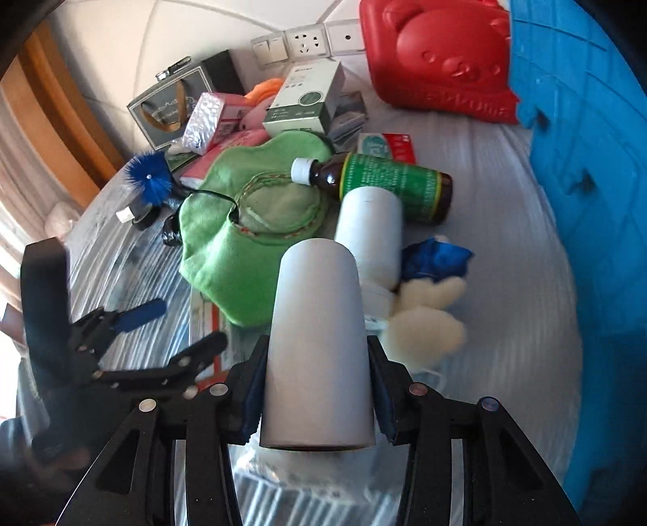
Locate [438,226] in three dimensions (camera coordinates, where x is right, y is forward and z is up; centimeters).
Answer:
(10.8, 20.6, 4.5)

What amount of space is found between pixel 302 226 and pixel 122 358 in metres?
0.248

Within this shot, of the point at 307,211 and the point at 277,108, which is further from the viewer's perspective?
the point at 277,108

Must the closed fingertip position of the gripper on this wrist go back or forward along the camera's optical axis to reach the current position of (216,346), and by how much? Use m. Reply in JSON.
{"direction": "forward", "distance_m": 0.022}

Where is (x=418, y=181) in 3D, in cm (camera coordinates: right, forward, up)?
(7.8, 17.5, 7.4)

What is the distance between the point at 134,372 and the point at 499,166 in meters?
0.408

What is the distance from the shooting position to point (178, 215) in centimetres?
24.6

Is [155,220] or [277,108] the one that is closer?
[277,108]

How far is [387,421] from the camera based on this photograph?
0.071m

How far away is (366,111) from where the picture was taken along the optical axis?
31.9cm

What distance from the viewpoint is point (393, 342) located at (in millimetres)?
131

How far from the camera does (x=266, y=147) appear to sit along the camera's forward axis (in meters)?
0.244

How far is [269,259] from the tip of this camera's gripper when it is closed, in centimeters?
9.0

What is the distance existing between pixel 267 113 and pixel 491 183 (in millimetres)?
275

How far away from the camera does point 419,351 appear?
0.125 meters

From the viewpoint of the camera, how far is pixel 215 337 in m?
0.153

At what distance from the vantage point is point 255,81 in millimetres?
423

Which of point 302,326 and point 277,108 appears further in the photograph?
point 277,108

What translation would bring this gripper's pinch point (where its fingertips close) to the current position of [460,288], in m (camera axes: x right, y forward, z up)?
(0.086, 0.008, 0.029)

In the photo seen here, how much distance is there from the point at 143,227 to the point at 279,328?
0.343 metres

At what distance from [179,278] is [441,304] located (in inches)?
9.85

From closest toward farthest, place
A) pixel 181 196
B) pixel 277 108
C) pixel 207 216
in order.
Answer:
pixel 207 216
pixel 277 108
pixel 181 196

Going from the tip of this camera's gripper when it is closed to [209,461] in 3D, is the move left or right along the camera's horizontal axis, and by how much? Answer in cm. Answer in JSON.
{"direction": "left", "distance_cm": 2.9}

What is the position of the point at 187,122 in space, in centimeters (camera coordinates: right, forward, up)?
(-29.4, 42.0, 34.0)

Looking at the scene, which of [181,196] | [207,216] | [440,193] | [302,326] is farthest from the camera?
[181,196]

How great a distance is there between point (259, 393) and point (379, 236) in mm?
122

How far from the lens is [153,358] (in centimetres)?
19.9
